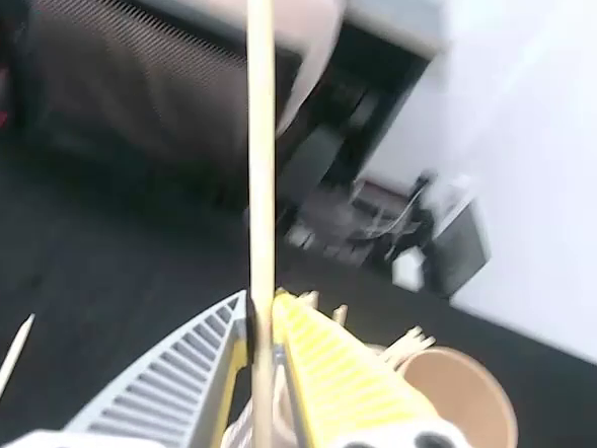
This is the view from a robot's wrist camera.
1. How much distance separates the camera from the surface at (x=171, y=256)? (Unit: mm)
496 mm
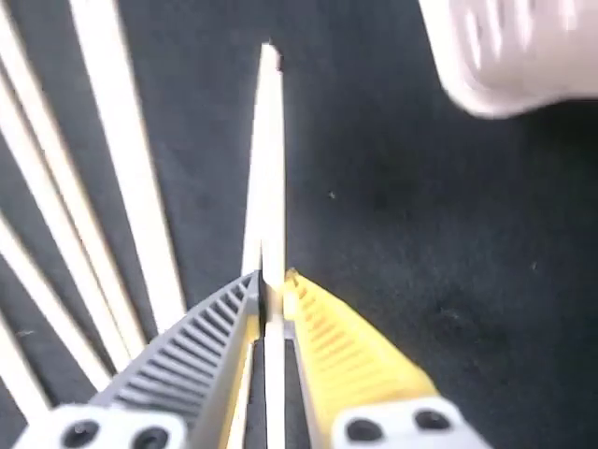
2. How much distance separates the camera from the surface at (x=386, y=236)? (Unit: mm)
153 mm
